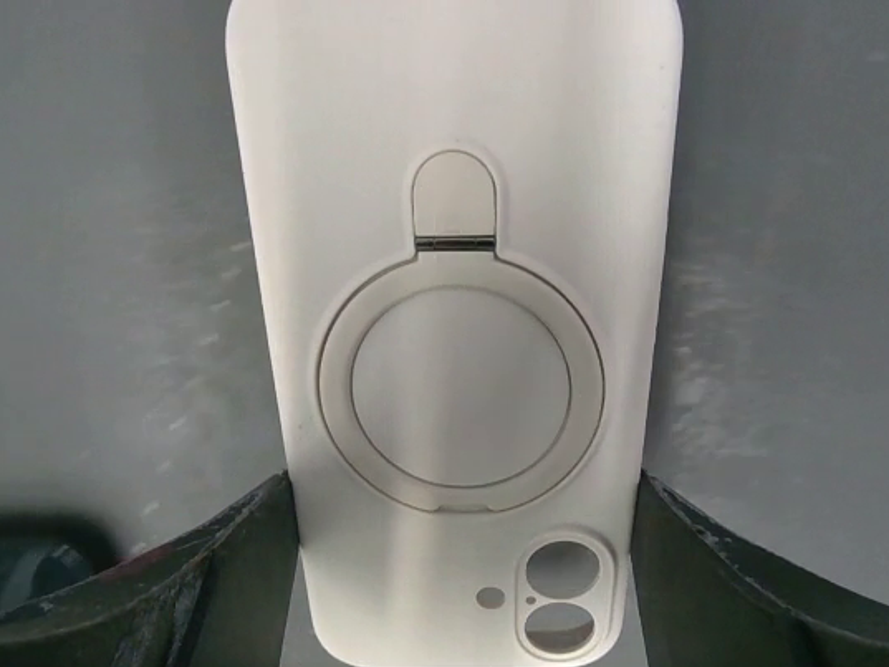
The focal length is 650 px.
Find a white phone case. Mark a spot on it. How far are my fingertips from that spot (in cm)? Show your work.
Where the fingertips would meet: pixel (470, 491), depth ≈ 14.9 cm
White phone case: pixel (456, 158), depth ≈ 11.2 cm
Ahead = object depth − fingertip depth = 11.2 − 14.9 = -3.7 cm
Right of the fingertips ≈ -0.2 cm
Down from the fingertips ≈ -6.2 cm
Straight-line distance = √(ahead² + right² + down²) = √((-3.7)² + (-0.2)² + (-6.2)²) = 7.2 cm
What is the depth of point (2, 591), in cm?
19.6
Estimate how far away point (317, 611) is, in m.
0.150
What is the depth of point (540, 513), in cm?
13.7
